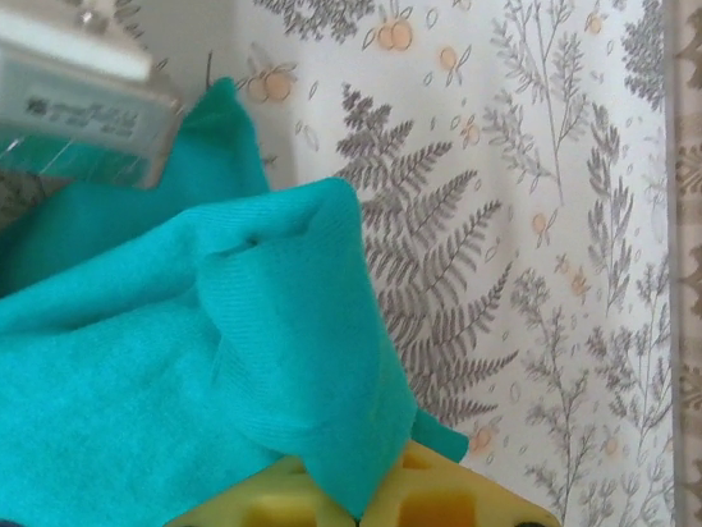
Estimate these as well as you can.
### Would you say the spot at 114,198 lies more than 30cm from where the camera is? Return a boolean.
False

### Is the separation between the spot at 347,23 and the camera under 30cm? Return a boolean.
True

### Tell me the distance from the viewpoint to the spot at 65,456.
I'd estimate 10.5cm.

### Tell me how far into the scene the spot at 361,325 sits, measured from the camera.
The camera is 7.3cm from the spot at 361,325.

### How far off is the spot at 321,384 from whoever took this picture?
Depth: 7.0cm.

